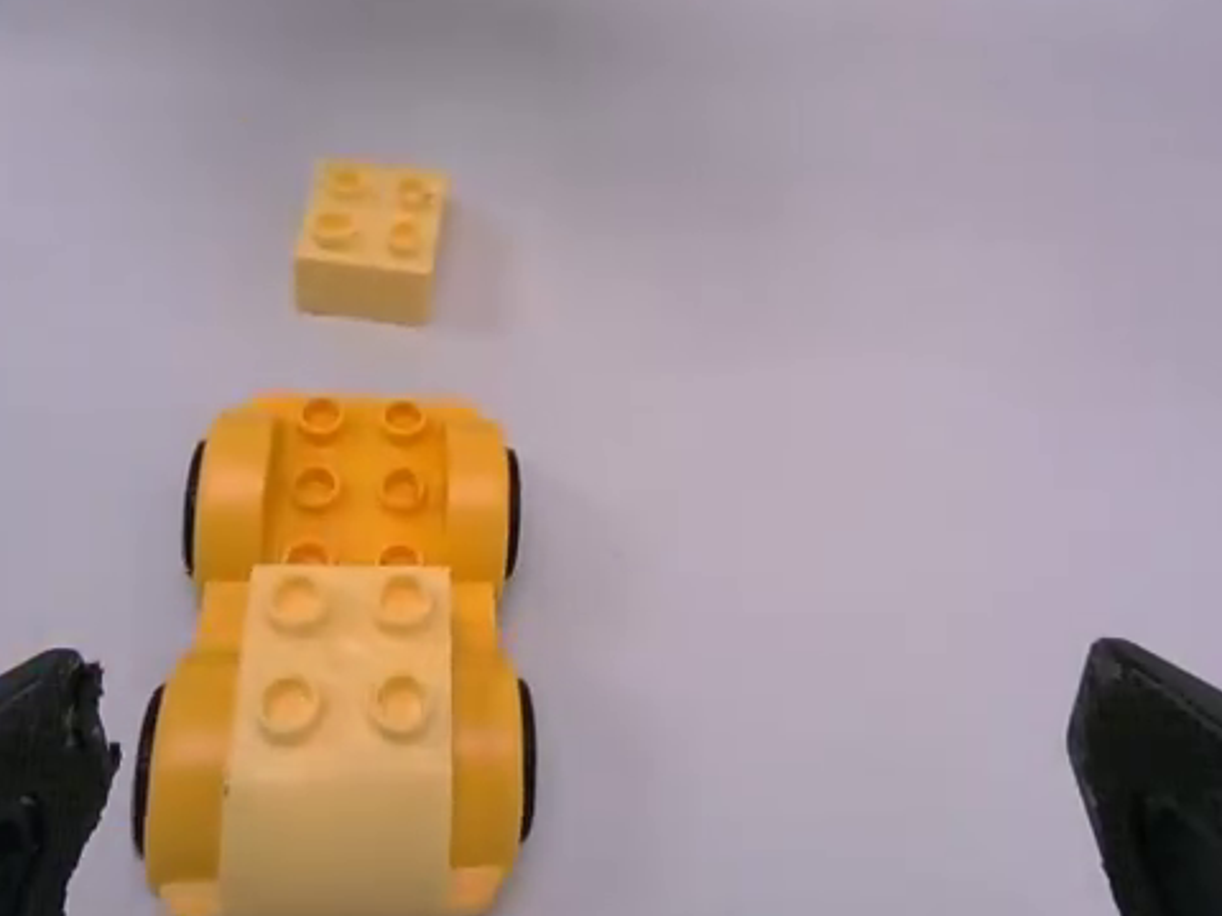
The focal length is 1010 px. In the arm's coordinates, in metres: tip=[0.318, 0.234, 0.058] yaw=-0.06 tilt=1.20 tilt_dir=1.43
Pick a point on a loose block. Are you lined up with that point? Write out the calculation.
Loose block: pixel (371, 241)
Spot straight below the gripper: (492, 903)
Offset right in the picture ≈ -0.037 m
Offset up in the picture ≈ 0.137 m
Picture right, in the arm's axes = (cos(yaw), sin(yaw)) = (cos(-0.06), sin(-0.06)) = (0.998, -0.060)
Picture up, in the arm's axes = (-sin(yaw), cos(yaw)) = (0.060, 0.998)
Move = offset right * picture right + offset up * picture up = -0.037 * (0.998, -0.060) + 0.137 * (0.060, 0.998) = (-0.029, 0.139) m
Goal = tip + move = (0.318, 0.234) + (-0.029, 0.139) = (0.289, 0.373) m
Length of the move = sqrt((-0.029)^2 + 0.139^2) = 0.142 m
Lined up (within 0.02 m)? 0.142 >= 0.02, so no
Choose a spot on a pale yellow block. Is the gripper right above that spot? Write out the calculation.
Pale yellow block: pixel (338, 764)
Spot straight below the gripper: (492, 903)
Offset right in the picture ≈ -0.025 m
Offset up in the picture ≈ 0.013 m
Picture right, in the arm's axes = (cos(yaw), sin(yaw)) = (cos(-0.06), sin(-0.06)) = (0.998, -0.060)
Picture up, in the arm's axes = (-sin(yaw), cos(yaw)) = (0.060, 0.998)
Move = offset right * picture right + offset up * picture up = -0.025 * (0.998, -0.060) + 0.013 * (0.060, 0.998) = (-0.024, 0.014) m
Goal = tip + move = (0.318, 0.234) + (-0.024, 0.014) = (0.294, 0.248) m
Length of the move = sqrt((-0.024)^2 + 0.014^2) = 0.028 m
Lined up (within 0.02 m)? 0.028 >= 0.02, so no
